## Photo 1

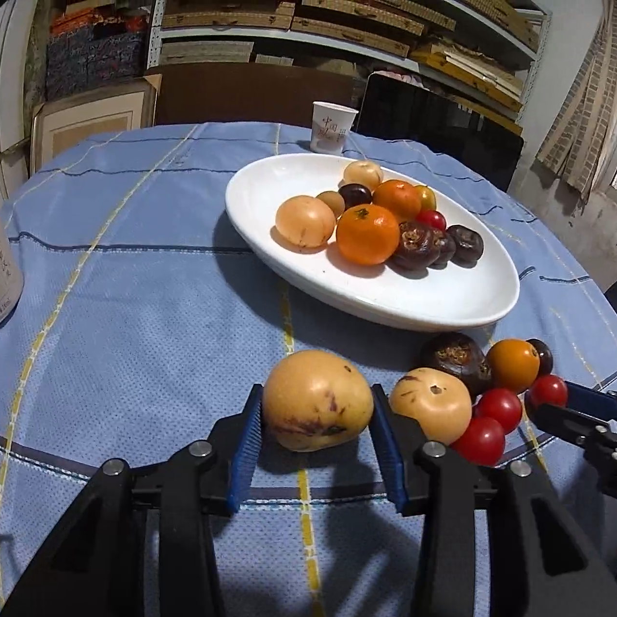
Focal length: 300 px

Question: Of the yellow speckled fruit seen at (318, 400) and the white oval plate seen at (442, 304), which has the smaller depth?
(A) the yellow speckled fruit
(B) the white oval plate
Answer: A

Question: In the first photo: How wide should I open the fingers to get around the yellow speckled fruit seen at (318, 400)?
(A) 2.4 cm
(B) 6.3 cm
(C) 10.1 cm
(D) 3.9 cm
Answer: D

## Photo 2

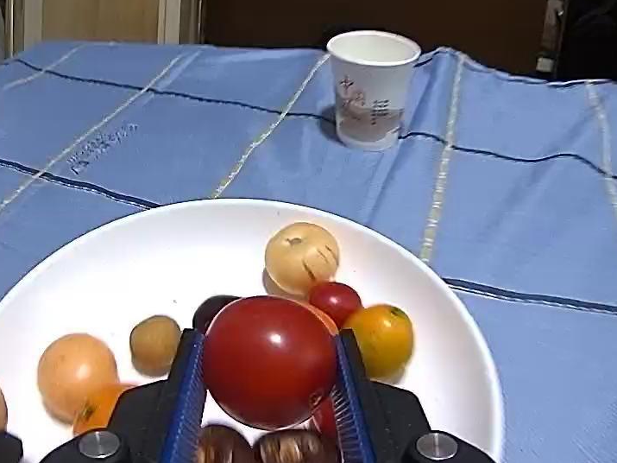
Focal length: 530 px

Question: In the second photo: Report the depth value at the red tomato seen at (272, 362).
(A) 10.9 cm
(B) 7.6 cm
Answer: A

